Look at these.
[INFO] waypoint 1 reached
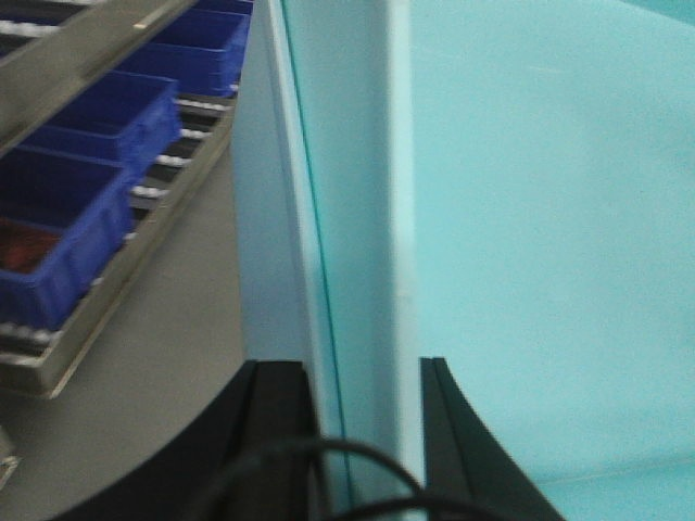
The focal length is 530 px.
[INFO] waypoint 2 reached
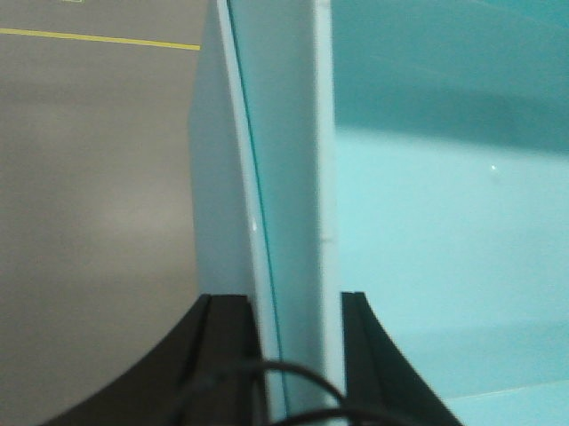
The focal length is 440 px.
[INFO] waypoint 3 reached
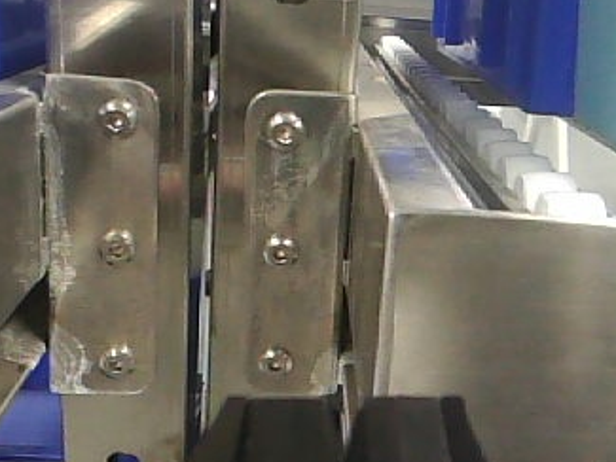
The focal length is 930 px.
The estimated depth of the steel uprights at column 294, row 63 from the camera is 33.1 cm.
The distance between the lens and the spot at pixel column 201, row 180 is 34.9 cm.
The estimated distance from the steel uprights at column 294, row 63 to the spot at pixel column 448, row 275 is 13.2 cm.
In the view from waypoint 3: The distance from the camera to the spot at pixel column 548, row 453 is 23.5 cm.
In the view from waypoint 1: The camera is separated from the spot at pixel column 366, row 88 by 10.2 cm.
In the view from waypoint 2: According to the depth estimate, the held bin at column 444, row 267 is 22.3 cm from the camera.
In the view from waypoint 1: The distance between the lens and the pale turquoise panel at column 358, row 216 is 10.2 cm.
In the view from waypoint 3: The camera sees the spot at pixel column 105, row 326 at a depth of 36.4 cm.
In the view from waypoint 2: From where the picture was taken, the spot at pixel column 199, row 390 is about 7.2 cm away.
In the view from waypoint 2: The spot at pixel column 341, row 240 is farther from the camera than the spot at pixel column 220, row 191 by 6.3 cm.
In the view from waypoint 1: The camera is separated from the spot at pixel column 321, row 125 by 11.7 cm.
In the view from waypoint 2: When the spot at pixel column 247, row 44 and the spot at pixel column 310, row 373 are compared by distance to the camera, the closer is the spot at pixel column 310, row 373.
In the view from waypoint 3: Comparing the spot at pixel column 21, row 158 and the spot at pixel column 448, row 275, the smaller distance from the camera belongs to the spot at pixel column 448, row 275.
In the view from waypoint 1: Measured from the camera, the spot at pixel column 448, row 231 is 21.4 cm away.
